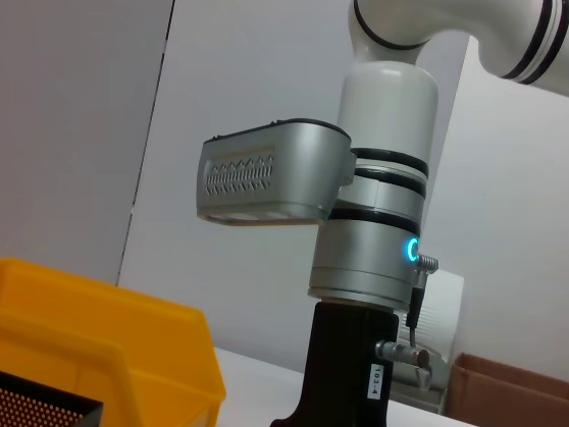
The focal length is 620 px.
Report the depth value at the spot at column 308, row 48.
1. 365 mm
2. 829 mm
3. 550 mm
2
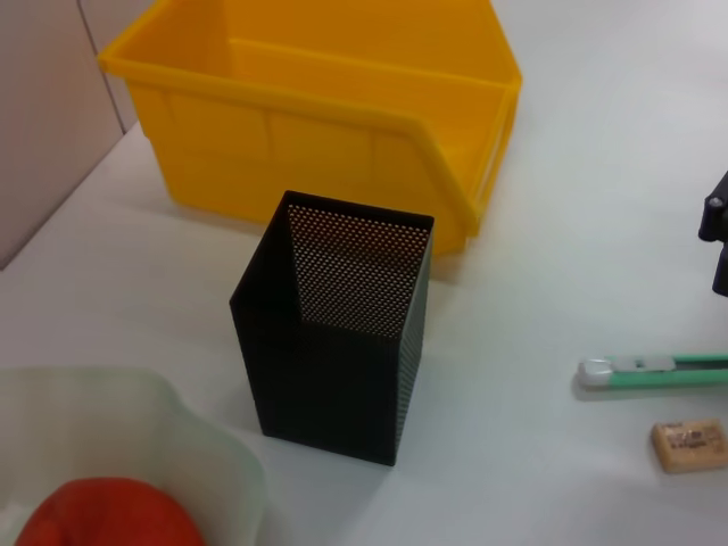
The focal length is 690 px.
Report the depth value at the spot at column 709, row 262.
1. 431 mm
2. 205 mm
1
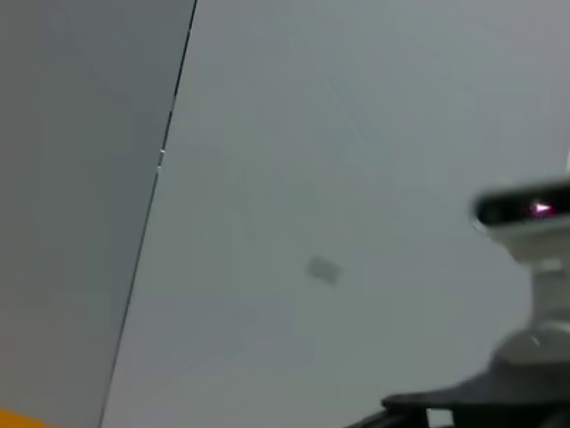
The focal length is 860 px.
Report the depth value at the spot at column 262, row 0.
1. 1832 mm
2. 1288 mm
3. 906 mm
3
